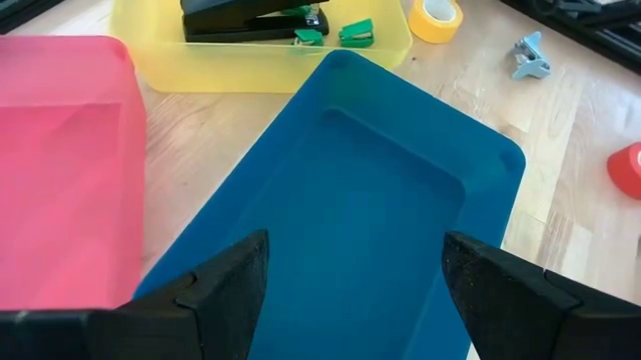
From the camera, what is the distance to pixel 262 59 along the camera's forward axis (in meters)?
0.28

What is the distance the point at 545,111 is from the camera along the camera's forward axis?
0.38 meters

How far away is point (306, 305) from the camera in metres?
0.25

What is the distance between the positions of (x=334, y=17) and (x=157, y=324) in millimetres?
394

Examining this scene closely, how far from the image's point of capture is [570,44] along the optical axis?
441 millimetres

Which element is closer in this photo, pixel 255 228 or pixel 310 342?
pixel 310 342

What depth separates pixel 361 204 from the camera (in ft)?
0.95

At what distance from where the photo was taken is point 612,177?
13.83 inches

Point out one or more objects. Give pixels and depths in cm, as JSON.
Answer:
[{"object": "blue tray", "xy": [381, 200], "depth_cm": 29.5}]

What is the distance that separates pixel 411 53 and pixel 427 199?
189 mm

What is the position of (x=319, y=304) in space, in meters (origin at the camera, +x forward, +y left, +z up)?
(0.250, 0.002, -0.094)

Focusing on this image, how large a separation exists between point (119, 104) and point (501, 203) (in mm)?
338

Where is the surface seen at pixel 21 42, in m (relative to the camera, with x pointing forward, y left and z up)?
(0.228, 0.213, 0.100)

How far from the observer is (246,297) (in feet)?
0.28

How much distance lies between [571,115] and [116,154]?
1.604 ft

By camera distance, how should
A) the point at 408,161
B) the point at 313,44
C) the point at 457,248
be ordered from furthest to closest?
the point at 313,44
the point at 408,161
the point at 457,248

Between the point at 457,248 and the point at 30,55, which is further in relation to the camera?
the point at 30,55

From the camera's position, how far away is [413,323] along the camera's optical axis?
25.5 centimetres
